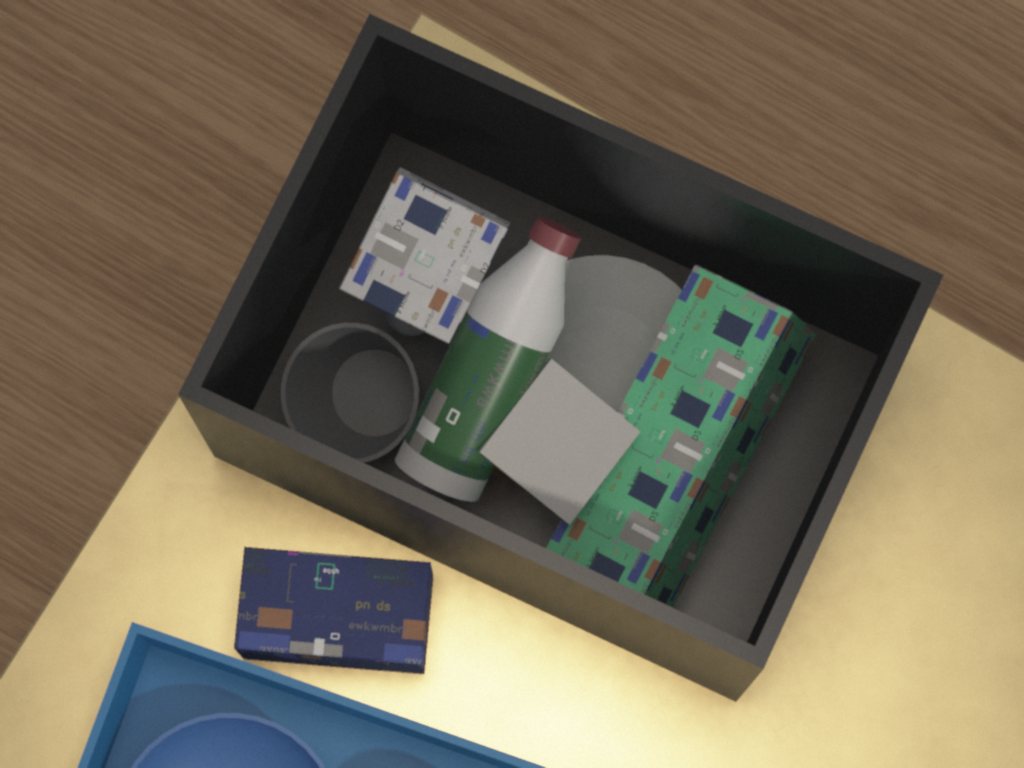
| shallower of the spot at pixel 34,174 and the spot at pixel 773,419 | the spot at pixel 773,419 |
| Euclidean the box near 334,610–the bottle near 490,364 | 0.20 m |
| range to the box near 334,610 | 1.90 m |
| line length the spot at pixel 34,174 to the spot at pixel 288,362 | 0.92 m |
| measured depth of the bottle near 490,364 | 1.83 m |
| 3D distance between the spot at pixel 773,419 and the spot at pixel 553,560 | 0.29 m |
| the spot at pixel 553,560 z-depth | 1.76 m |
